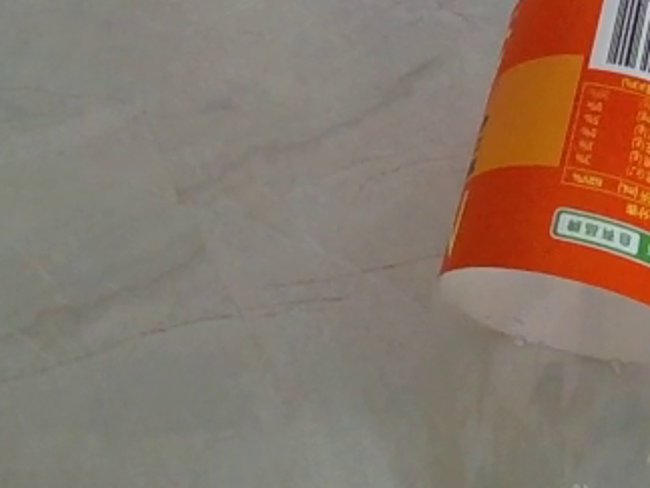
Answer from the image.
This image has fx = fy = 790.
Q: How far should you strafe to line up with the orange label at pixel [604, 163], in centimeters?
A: My estimate is 4.7 centimeters to the right.
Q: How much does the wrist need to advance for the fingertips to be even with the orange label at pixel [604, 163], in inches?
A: Looks like 3.0 inches.
